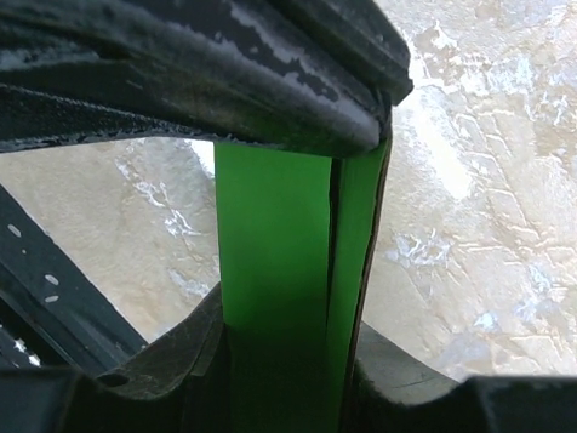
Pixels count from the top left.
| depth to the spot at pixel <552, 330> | 200 mm |
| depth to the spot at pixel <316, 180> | 86 mm |
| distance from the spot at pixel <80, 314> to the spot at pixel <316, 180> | 159 mm |
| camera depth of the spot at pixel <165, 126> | 65 mm |
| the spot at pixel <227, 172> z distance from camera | 89 mm |
